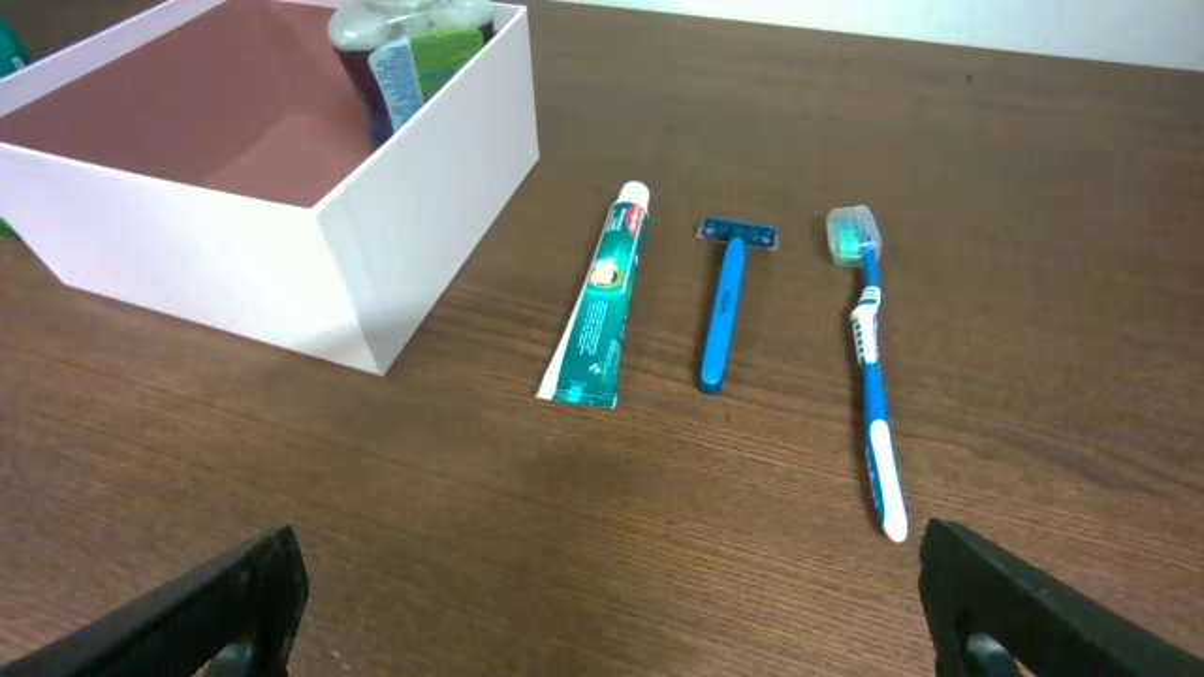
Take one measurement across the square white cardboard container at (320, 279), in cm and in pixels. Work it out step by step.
Actual size ≈ 24.9 cm
Opposite edges: (82, 289), (533, 162)
Apparent size = sqrt((533 - 82)^2 + (289 - 162)^2) = 469 px
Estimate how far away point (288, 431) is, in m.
0.260
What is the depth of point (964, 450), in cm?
25.3
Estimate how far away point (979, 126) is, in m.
0.425
